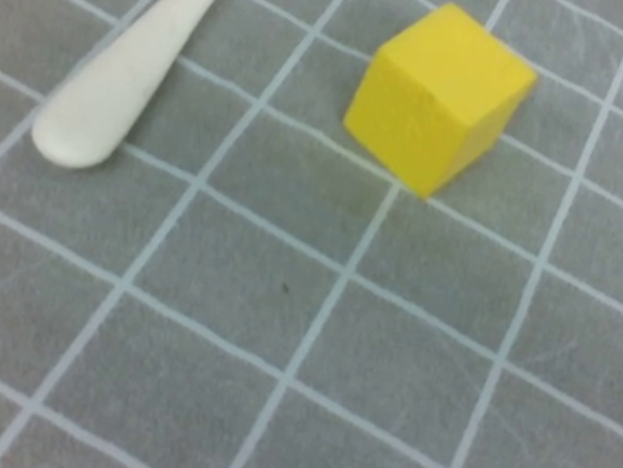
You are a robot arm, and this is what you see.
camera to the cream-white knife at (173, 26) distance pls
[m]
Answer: 0.315 m
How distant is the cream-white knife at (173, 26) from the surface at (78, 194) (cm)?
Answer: 6.6 cm
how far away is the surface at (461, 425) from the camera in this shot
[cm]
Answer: 27.3 cm
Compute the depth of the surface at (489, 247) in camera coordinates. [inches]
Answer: 12.2 in
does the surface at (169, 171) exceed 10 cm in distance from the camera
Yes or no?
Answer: yes
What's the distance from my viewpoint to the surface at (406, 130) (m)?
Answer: 0.301 m
